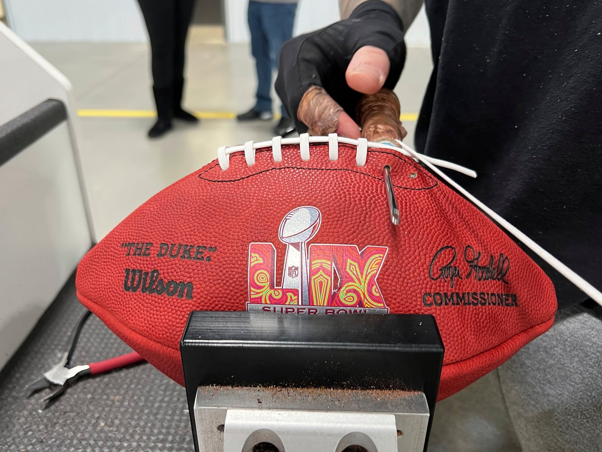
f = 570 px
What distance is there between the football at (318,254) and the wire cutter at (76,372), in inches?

~8.6 in.

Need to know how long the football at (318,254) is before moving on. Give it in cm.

~27.2 cm.

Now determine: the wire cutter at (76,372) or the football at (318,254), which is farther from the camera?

The wire cutter.

